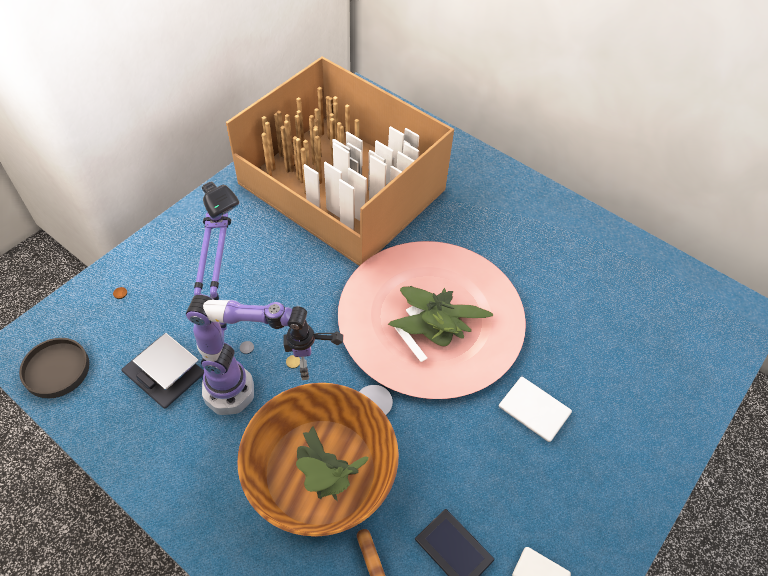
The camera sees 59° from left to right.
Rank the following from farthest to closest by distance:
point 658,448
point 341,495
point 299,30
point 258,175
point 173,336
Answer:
point 299,30, point 258,175, point 173,336, point 658,448, point 341,495

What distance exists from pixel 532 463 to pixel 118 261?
4.868 feet

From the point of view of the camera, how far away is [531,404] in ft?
6.65

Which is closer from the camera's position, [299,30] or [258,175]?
[258,175]

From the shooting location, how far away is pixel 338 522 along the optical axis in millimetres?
1795

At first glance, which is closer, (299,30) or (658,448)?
(658,448)

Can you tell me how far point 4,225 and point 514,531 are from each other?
2.66 meters

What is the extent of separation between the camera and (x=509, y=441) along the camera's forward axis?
1971mm

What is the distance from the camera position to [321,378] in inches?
81.48

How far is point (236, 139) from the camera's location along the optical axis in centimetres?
236.6

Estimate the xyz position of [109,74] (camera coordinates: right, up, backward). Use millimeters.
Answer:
(-925, 720, -2306)

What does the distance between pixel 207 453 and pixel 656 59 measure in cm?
198.3

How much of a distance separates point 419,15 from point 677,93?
1151 mm

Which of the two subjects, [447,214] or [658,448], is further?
[447,214]

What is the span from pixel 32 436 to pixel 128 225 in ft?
3.02

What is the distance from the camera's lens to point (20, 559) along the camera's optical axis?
8.035ft

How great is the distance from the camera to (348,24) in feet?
10.58

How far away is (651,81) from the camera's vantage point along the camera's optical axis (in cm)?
246.2

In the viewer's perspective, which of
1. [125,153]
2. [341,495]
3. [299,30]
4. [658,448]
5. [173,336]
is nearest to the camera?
[341,495]

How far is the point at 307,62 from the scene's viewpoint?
10.246 feet

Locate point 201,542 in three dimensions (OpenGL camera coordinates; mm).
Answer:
(-475, -662, -1780)

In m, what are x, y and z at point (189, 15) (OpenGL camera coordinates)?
(-0.694, 0.972, -2.440)

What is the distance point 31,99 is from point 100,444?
1.11 meters
